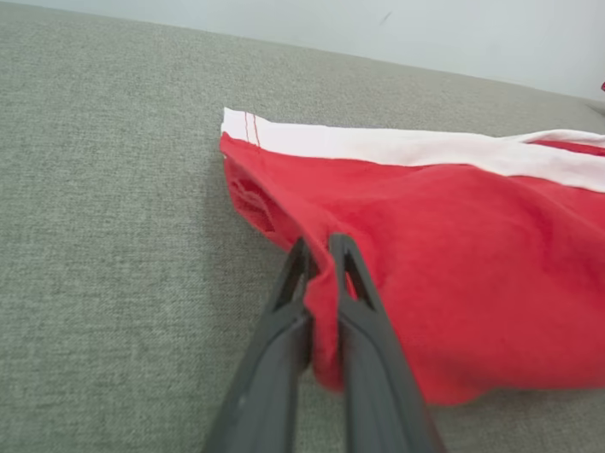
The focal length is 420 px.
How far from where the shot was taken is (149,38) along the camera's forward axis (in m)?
0.28

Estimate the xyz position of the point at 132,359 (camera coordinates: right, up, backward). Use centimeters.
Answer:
(-5.3, -4.2, -12.9)

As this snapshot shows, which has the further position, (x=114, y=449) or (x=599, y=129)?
(x=599, y=129)

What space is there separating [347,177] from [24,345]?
0.454ft

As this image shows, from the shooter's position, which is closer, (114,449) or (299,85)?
(114,449)

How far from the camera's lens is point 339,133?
22.3 cm

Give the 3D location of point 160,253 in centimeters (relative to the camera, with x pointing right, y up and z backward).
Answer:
(-5.4, -1.0, -15.7)

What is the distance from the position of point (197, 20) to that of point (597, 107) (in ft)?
1.52

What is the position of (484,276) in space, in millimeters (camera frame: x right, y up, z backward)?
(66, -18, -148)

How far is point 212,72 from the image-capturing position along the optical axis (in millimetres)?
266

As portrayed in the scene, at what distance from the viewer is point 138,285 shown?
14.6cm

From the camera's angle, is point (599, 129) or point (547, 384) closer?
point (547, 384)

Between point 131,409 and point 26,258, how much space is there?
66mm

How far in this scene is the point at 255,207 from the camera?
0.17 meters

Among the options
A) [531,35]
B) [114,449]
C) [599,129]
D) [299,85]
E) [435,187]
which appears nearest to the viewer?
[114,449]

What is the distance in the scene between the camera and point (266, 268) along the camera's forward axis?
164mm

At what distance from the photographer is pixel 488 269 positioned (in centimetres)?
14.9

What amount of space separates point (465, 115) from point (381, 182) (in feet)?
0.55

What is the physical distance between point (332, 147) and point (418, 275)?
0.09 m

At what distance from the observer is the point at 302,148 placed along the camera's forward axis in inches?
8.15

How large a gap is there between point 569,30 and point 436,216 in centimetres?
61.9

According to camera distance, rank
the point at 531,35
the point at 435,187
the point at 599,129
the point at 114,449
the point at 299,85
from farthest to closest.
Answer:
the point at 531,35 → the point at 599,129 → the point at 299,85 → the point at 435,187 → the point at 114,449

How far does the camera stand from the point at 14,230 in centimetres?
14.9
